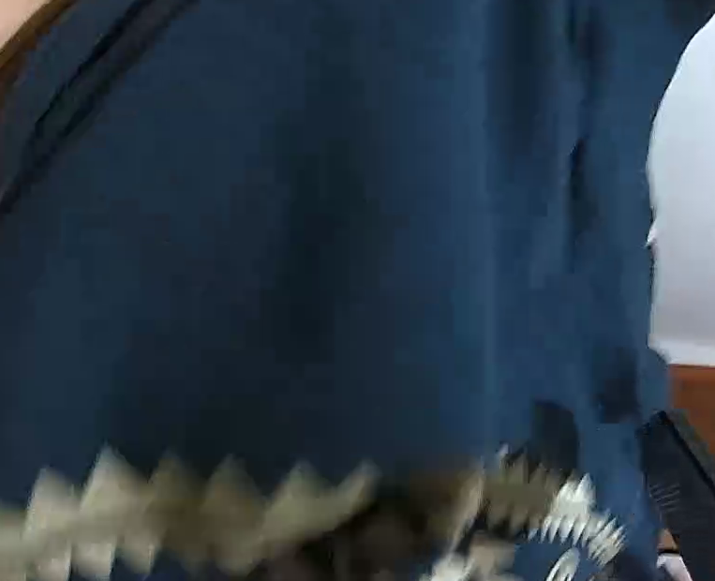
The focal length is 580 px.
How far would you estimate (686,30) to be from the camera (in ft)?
0.481

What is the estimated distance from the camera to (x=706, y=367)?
2085 millimetres

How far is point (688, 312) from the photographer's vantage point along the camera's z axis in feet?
6.624

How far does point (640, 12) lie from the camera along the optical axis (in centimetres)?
13.9

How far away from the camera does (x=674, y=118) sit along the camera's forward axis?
4.537 feet

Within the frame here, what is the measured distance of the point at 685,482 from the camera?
8.5 cm
